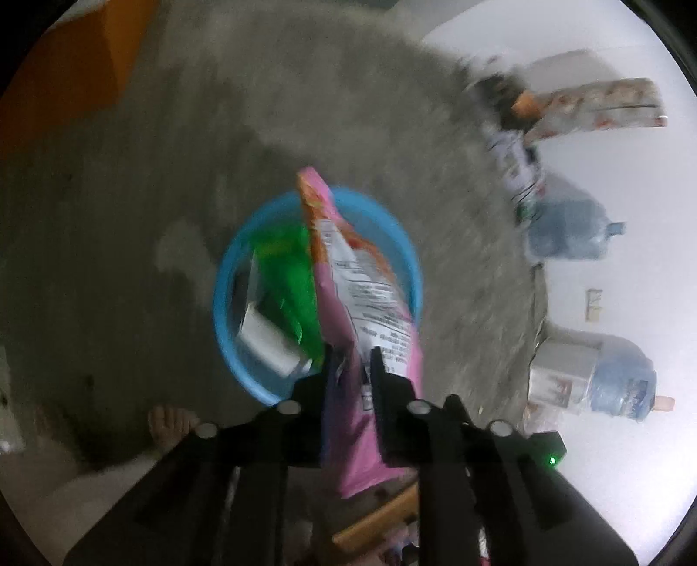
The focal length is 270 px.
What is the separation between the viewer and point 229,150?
40.7 centimetres

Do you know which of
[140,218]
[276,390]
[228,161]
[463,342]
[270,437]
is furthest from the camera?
[463,342]

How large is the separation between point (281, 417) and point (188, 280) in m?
0.41

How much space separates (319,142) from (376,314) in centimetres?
48.3

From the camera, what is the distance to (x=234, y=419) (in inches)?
17.52

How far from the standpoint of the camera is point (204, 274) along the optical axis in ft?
1.35

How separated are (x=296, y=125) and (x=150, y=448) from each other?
2.350 feet

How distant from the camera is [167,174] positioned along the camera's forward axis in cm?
35.9

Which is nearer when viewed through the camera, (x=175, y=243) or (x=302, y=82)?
(x=175, y=243)

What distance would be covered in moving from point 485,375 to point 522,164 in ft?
2.55

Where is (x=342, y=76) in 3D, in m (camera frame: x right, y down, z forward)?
(-0.011, -0.525, 0.493)

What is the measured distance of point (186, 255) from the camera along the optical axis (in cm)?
39.3

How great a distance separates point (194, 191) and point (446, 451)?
49.0cm

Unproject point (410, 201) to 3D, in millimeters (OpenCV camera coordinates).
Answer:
(150, -219, 601)

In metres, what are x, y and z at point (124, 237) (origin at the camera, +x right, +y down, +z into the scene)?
(-0.378, -0.096, 0.333)

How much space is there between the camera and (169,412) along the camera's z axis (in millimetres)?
381

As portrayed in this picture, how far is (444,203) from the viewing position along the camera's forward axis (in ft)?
2.15

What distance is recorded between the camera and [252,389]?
0.26 meters

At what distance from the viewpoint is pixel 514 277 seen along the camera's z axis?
0.86 metres

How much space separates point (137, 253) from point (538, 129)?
4.277ft

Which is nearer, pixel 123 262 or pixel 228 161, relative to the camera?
pixel 123 262

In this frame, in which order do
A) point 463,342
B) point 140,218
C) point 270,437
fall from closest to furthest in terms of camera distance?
point 270,437 < point 140,218 < point 463,342

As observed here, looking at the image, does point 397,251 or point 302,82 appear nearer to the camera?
point 397,251
